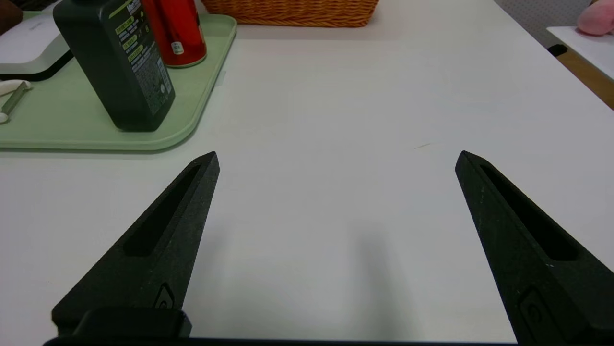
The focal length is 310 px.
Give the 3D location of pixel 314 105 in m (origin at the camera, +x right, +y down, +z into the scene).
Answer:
(0.004, -0.069, 0.302)

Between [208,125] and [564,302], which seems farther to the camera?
[208,125]

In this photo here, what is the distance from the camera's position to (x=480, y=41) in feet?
1.36

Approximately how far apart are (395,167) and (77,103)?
11.84 inches

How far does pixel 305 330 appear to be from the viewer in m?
0.16

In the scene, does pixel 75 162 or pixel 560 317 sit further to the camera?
pixel 75 162

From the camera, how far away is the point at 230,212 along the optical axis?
21.3 centimetres

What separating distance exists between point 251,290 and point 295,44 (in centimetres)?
32.0

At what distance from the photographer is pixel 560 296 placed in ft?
0.23

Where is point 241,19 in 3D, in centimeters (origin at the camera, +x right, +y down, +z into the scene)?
(-9.6, -21.8, 43.0)

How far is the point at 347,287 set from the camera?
176 millimetres

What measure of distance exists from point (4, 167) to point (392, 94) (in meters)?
0.34

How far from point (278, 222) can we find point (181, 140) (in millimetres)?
117

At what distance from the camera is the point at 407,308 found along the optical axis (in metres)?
0.17

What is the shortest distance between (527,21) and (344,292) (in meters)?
1.59

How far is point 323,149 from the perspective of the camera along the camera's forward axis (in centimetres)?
25.8

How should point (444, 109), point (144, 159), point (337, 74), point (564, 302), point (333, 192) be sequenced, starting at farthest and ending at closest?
point (337, 74), point (444, 109), point (144, 159), point (333, 192), point (564, 302)

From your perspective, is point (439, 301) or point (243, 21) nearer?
point (439, 301)

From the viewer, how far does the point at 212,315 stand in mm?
165

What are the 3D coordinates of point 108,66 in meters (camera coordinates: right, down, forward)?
(-0.147, -0.080, 0.224)

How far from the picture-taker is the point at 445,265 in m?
0.19

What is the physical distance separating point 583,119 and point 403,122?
0.18 meters

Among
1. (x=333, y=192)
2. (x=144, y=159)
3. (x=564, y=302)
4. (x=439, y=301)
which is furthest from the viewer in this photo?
(x=144, y=159)
